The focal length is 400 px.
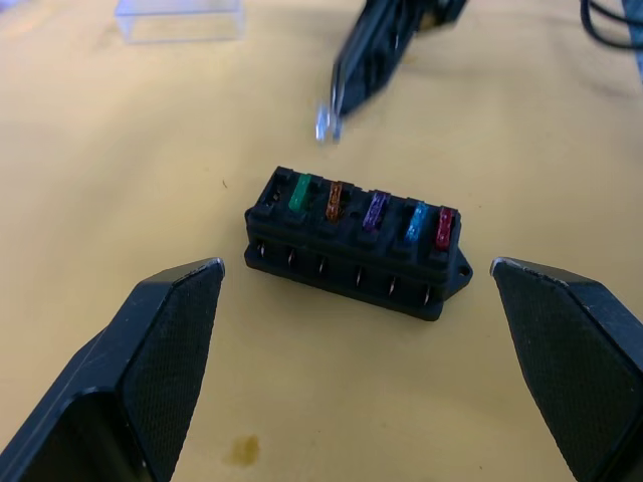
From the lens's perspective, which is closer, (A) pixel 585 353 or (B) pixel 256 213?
(A) pixel 585 353

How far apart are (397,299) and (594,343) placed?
0.10 m

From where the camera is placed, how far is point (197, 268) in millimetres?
90

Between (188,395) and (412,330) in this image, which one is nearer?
(188,395)

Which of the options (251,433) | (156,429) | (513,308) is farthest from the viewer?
(251,433)

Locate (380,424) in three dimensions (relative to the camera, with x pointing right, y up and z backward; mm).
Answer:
(22, -66, -144)

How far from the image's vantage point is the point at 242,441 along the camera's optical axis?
13.8 cm

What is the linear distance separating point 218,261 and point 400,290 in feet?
0.30

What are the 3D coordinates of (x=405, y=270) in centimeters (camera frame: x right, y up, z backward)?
(3.4, -1.1, -16.1)

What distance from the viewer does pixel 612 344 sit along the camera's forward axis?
62 millimetres

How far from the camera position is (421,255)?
160 millimetres

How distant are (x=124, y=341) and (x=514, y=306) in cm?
8.2

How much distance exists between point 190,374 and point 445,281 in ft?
0.36

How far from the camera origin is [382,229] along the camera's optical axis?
0.544ft

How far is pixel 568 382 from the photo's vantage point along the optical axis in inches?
2.85

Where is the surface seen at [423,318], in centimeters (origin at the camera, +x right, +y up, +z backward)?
(4.4, -3.2, -17.1)

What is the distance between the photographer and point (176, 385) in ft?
0.25

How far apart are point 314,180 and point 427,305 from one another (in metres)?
0.07

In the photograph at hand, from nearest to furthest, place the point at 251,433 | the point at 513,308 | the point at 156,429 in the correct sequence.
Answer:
the point at 156,429 < the point at 513,308 < the point at 251,433

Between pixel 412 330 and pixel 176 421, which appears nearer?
pixel 176 421

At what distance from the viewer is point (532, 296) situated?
0.08 metres

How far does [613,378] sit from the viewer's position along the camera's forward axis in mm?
62
